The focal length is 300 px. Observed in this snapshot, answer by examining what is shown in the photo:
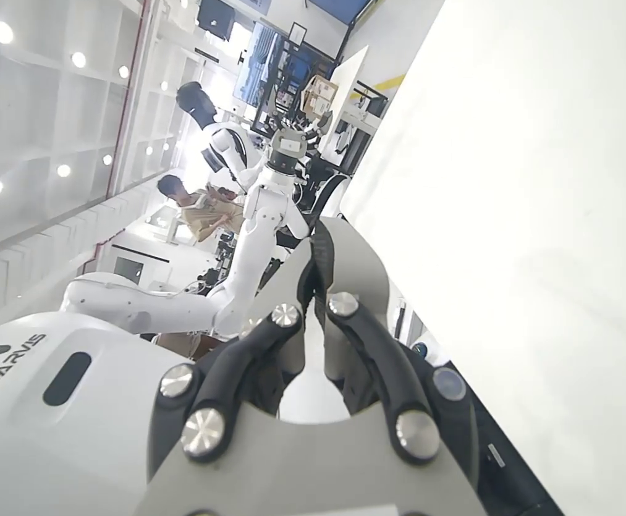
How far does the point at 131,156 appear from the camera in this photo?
578.9cm

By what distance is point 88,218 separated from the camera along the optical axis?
5.263 meters

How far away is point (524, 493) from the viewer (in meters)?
0.524

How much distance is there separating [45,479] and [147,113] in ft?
23.604

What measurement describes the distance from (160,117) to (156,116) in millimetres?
87

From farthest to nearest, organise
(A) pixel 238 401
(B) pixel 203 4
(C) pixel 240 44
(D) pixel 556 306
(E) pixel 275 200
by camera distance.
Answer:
(C) pixel 240 44 → (B) pixel 203 4 → (E) pixel 275 200 → (D) pixel 556 306 → (A) pixel 238 401

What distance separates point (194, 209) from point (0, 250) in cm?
423.7

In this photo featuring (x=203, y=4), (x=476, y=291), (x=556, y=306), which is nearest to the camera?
(x=556, y=306)

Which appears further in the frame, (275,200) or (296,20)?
(296,20)

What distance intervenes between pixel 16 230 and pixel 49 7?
3.307 metres

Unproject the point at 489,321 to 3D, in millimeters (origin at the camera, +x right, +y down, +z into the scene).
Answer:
(172, 60, 266)

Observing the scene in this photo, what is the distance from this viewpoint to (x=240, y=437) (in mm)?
64

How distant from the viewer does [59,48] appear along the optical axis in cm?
403.2

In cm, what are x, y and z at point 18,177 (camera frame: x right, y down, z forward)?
(-441.7, -122.4, 420.5)

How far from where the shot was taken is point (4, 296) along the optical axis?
14.558 ft

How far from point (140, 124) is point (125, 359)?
6964 mm

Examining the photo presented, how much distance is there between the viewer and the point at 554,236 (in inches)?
9.21

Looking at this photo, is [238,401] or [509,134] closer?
[238,401]

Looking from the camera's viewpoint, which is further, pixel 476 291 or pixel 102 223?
pixel 102 223

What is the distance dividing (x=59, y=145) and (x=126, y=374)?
622.8 cm

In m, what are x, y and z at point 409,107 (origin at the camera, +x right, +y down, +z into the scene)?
(0.211, -0.325, 0.571)

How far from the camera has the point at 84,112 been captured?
15.831 feet

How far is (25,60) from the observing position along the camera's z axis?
11.972ft
